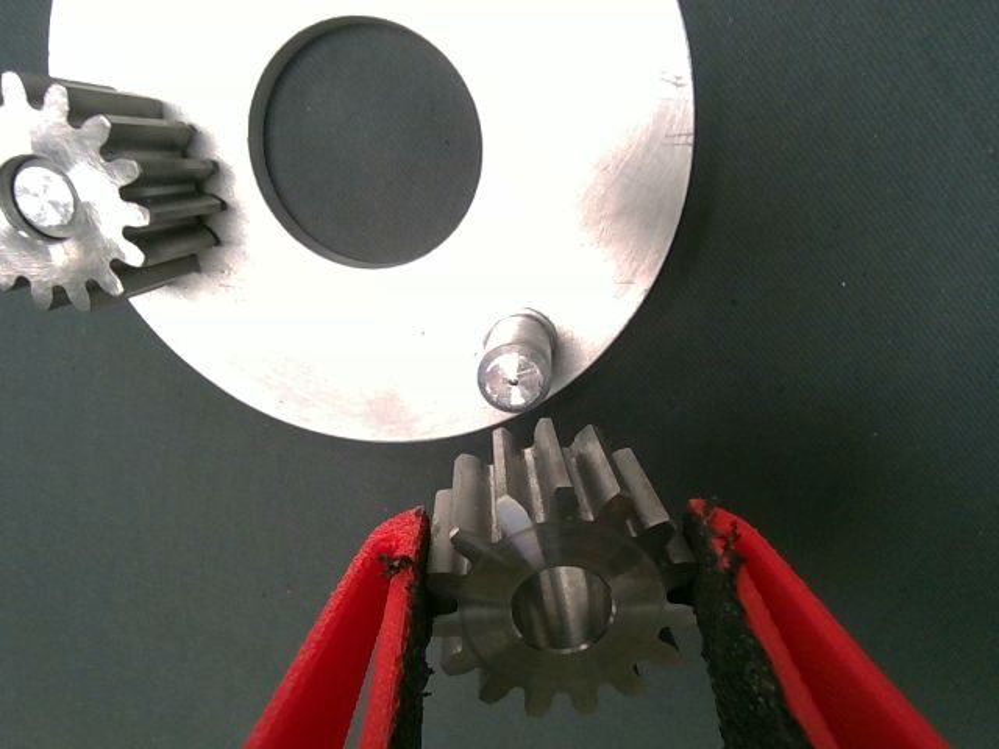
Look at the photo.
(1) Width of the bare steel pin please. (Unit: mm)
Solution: 14 millimetres
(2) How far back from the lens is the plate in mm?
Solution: 125 millimetres
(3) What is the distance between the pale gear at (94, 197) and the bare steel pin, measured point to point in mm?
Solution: 81 millimetres
